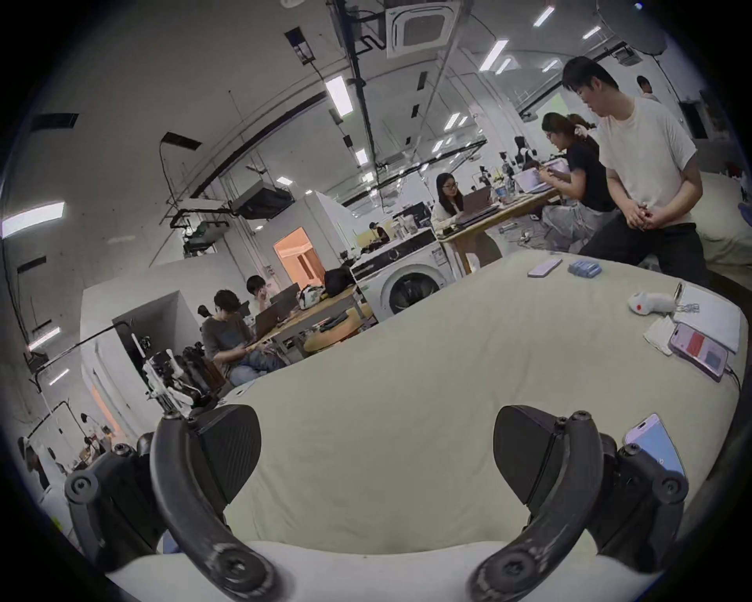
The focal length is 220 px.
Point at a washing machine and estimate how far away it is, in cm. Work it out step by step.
Location: (411, 268)
Edges: (363, 294), (443, 250)
Span in the image = √((443 - 363)² + (294 - 250)²) = 91 px
Physical span ≈ 58.4 cm
Depth = focal length · physical span / span in the image = 220 · 58.4 / 91 = 141.2 cm
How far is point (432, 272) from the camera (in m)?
1.383
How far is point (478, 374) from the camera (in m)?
0.447
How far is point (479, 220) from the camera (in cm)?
128.0
